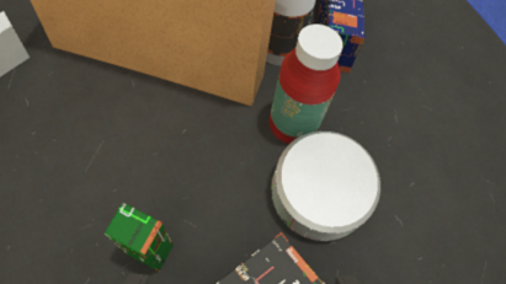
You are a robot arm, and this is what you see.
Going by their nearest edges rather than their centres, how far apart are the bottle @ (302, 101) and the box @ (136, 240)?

Approx. 13 cm

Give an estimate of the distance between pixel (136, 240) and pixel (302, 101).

Approx. 15 cm

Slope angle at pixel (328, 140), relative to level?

Approx. 1°

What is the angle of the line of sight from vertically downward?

Approx. 27°

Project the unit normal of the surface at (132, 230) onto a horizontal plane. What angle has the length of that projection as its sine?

Approx. 0°

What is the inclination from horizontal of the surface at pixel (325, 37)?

Approx. 0°

